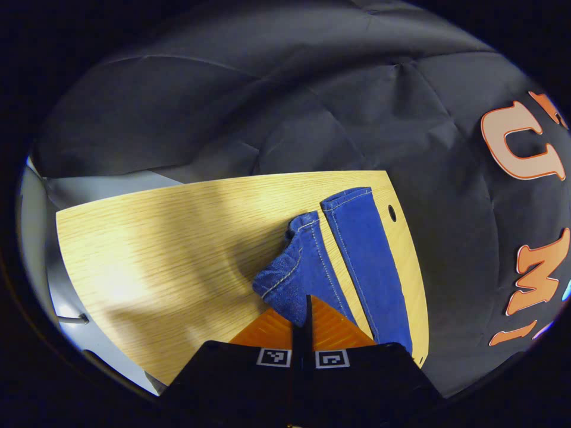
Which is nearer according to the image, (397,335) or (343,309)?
(343,309)

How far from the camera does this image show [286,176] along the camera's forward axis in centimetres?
26.6

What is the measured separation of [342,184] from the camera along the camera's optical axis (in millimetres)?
364

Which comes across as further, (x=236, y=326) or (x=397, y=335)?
(x=397, y=335)

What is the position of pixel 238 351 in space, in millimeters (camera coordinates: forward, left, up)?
(64, 24, -70)

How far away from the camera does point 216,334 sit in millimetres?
133

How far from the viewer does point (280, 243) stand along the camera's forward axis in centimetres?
22.0

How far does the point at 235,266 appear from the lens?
0.176 m

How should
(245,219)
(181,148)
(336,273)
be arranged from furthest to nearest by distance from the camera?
1. (181,148)
2. (336,273)
3. (245,219)

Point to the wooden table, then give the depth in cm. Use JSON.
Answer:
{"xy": [161, 249], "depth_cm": 13.6}

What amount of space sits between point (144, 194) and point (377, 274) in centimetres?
40.5

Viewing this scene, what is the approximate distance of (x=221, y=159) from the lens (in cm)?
87.1

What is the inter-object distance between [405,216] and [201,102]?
2.864ft

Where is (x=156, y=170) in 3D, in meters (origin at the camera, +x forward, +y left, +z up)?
(0.873, 0.740, 0.277)

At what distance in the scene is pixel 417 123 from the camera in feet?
1.508

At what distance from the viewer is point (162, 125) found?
0.522 m

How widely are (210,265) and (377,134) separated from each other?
0.692m

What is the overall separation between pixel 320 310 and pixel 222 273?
0.322ft
